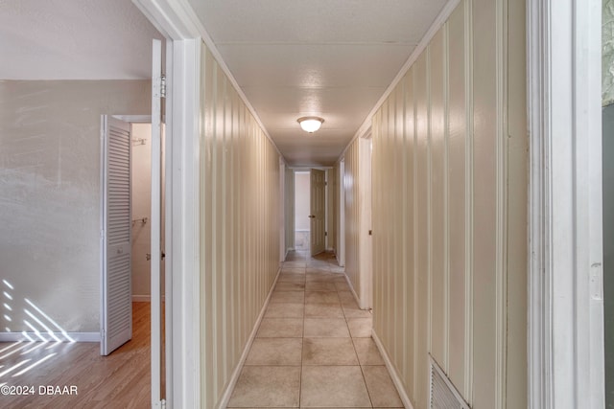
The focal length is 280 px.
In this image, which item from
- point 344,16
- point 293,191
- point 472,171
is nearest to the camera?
point 472,171

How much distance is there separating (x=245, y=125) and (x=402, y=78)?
131 cm

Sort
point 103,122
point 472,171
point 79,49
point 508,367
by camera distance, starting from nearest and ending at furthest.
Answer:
1. point 508,367
2. point 472,171
3. point 79,49
4. point 103,122

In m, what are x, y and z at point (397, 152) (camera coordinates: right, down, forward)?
(0.63, -0.36, 1.97)

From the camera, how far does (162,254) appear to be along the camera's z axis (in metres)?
1.34

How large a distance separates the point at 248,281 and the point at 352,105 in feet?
6.07

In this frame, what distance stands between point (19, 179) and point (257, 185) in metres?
2.09

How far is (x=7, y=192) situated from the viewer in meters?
2.48

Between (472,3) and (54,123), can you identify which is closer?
(472,3)

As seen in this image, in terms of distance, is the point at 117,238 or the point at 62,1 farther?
the point at 117,238

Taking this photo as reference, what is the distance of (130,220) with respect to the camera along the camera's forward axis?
266 centimetres

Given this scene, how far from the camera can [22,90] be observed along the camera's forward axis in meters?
2.50

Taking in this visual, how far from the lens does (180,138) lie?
1333mm

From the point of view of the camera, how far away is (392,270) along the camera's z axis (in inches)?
82.0

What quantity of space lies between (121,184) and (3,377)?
1587mm

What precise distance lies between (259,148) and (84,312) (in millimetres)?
2254

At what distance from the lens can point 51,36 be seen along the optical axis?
69.9 inches

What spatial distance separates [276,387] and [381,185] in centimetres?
173

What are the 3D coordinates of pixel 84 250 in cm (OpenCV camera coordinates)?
(-198, 41, 252)

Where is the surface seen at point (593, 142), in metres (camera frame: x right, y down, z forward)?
(0.72, -0.16, 0.71)

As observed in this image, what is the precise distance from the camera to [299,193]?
34.8ft

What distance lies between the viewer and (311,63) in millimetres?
1794

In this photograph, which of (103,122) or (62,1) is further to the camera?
(103,122)
